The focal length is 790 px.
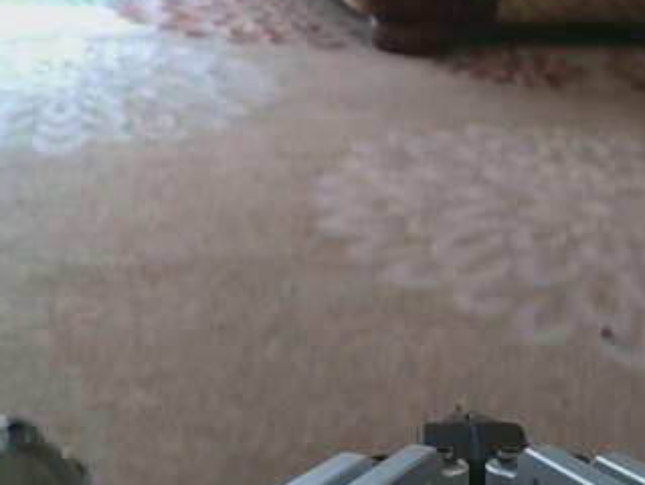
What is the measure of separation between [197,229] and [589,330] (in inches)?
10.64

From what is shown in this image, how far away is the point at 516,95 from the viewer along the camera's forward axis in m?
0.92

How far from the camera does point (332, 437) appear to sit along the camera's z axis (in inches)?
14.01

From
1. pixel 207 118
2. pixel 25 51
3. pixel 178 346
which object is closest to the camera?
pixel 178 346

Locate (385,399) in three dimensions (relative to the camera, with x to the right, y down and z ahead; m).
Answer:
(0.031, 0.076, 0.381)

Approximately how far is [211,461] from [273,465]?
0.03 metres

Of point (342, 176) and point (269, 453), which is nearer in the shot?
point (269, 453)

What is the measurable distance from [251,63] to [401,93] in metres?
0.21

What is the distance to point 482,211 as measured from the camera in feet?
1.97

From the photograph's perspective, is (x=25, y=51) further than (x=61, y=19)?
No

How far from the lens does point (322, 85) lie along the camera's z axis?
3.014 ft

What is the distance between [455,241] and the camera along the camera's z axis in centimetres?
54.7

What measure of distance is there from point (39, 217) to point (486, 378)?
33.5 cm

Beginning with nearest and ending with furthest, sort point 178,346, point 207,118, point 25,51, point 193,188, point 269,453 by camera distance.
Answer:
point 269,453 → point 178,346 → point 193,188 → point 207,118 → point 25,51

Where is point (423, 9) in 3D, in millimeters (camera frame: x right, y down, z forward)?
(138, -316, 1069)

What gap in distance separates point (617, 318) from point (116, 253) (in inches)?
12.33

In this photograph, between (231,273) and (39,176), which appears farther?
(39,176)

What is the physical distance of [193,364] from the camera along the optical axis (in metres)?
0.41

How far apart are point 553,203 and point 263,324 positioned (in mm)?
286

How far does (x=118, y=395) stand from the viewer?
15.17 inches

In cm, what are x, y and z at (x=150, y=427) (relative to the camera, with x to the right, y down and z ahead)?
(-7.5, 8.2, 36.3)

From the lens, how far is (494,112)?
0.85m

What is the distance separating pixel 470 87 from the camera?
0.95 meters
